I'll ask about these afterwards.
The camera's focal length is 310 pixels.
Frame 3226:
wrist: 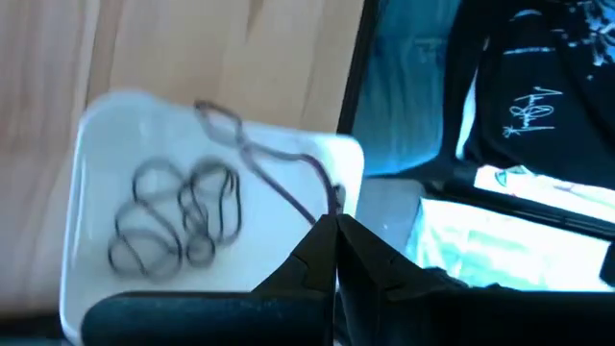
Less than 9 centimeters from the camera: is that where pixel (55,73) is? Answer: no
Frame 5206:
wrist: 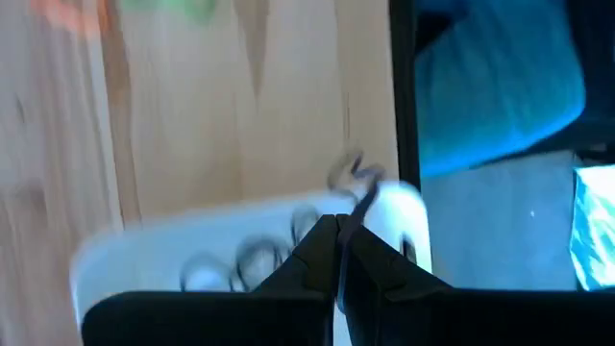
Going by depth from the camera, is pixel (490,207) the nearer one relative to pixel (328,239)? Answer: no
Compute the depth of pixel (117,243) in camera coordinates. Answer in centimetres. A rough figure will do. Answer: 22
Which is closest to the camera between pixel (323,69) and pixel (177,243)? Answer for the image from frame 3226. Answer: pixel (177,243)
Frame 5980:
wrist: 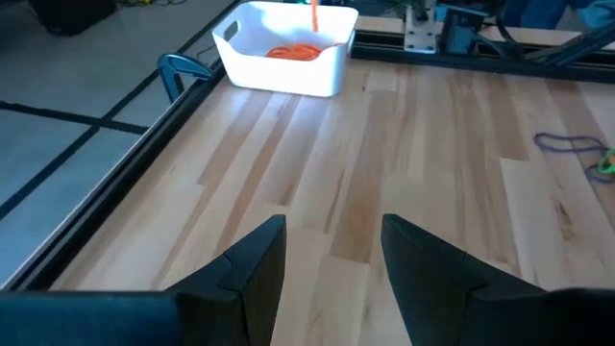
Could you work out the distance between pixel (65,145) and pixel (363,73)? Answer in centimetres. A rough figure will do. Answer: 190
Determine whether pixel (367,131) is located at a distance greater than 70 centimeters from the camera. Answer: no
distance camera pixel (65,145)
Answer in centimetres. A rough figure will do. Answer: 172
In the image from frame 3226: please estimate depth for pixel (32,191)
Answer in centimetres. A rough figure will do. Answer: 20
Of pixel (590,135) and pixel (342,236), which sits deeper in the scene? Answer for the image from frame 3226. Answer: pixel (590,135)
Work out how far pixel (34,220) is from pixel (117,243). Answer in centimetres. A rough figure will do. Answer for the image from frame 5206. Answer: 5
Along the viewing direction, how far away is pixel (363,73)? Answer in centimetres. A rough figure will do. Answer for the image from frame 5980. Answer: 50
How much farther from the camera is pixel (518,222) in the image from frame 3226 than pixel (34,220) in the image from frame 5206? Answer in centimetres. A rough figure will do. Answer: 128
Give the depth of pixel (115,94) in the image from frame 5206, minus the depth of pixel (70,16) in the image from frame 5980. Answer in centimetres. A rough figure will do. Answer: -247
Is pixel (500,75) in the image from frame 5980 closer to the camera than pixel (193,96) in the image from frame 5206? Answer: no
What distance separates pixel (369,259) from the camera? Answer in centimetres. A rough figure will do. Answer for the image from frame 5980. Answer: 29
